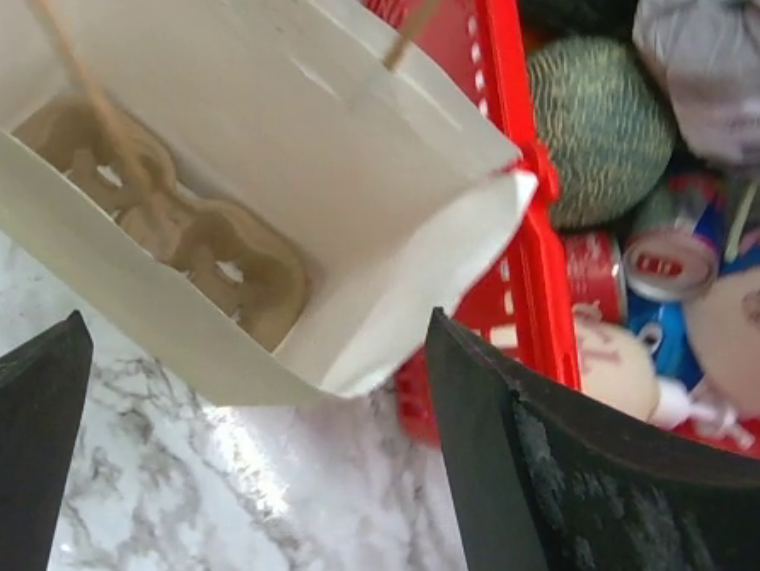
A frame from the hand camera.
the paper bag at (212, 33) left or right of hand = left
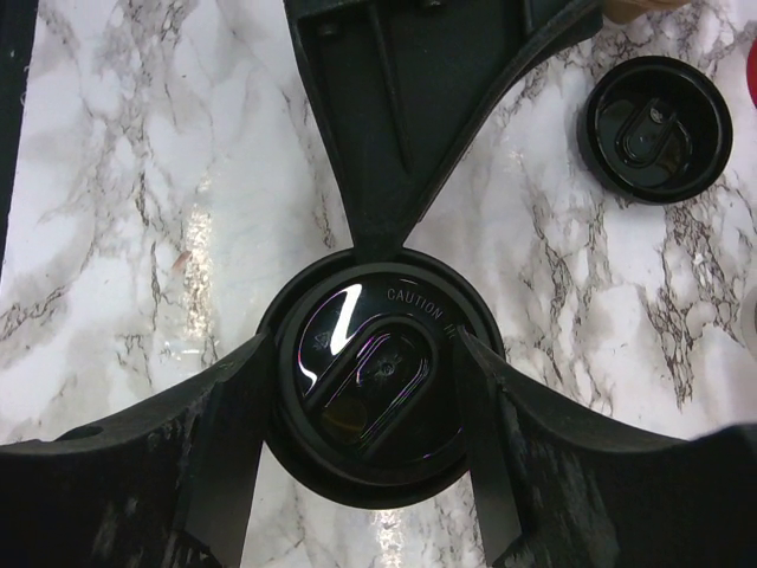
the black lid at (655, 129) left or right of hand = right
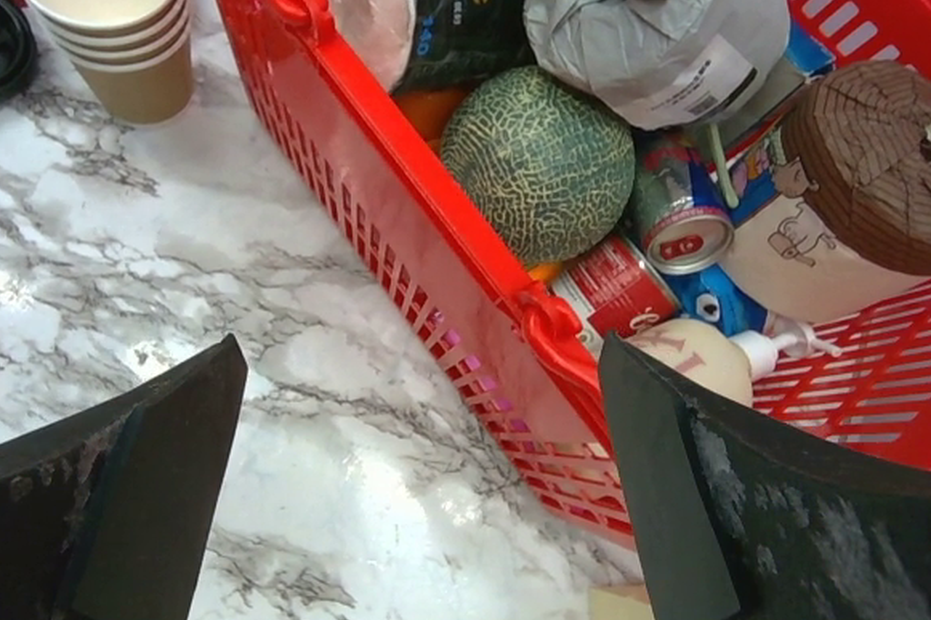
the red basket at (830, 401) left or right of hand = right
